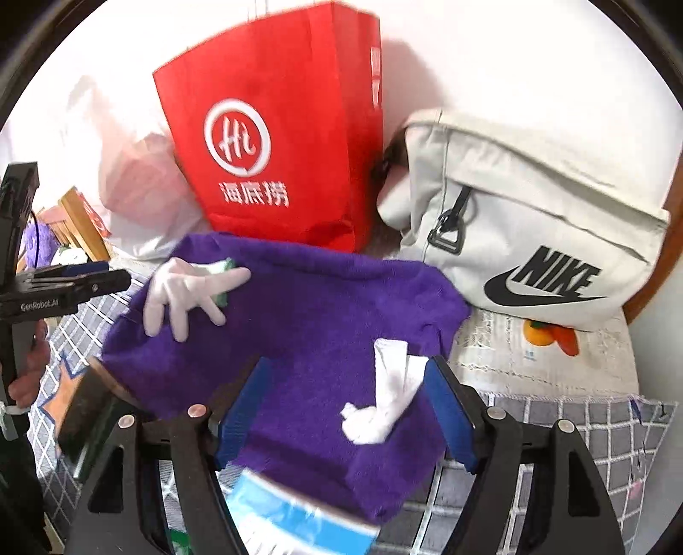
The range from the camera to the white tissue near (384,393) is 18.3 centimeters.
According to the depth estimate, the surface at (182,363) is 22.5 centimeters from the camera.
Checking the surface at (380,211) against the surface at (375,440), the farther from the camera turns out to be the surface at (380,211).
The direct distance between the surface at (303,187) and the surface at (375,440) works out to 22.5 centimeters.
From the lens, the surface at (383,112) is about 26.0 centimeters away.
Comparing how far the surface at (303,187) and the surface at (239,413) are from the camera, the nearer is the surface at (239,413).
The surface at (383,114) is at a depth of 26.3 centimeters.
